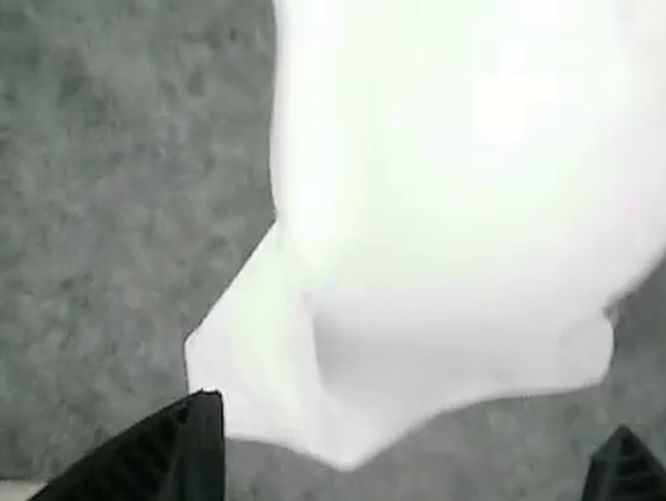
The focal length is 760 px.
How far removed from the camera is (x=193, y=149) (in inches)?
6.72

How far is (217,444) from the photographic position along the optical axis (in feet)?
0.39

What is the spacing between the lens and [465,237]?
0.18 meters

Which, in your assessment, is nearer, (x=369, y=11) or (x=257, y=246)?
(x=369, y=11)

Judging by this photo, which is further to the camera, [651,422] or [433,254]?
[651,422]

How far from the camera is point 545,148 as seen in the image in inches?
6.72

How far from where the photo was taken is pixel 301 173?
0.17 meters

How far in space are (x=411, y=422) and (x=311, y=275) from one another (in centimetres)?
5.3

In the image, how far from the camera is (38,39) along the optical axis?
16.0 centimetres

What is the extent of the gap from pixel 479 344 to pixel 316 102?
0.07 m

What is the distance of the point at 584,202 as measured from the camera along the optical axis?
0.18 metres

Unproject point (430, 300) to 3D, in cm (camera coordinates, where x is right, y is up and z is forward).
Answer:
(2.3, -1.2, 18.5)

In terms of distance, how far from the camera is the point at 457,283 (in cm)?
18.3

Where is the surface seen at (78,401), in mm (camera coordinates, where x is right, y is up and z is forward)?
(-68, -40, 198)

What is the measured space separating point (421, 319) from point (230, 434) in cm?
6.2

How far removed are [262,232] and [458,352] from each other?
0.06 m

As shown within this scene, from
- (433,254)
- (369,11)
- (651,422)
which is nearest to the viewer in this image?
(369,11)

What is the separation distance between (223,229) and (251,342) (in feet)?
0.10

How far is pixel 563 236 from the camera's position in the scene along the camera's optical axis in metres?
0.18

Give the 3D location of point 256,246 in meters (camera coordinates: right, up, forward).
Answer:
(-0.018, 0.001, 0.181)

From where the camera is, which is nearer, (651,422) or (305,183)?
(305,183)

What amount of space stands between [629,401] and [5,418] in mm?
164

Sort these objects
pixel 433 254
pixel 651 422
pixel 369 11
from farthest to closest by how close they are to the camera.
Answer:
1. pixel 651 422
2. pixel 433 254
3. pixel 369 11
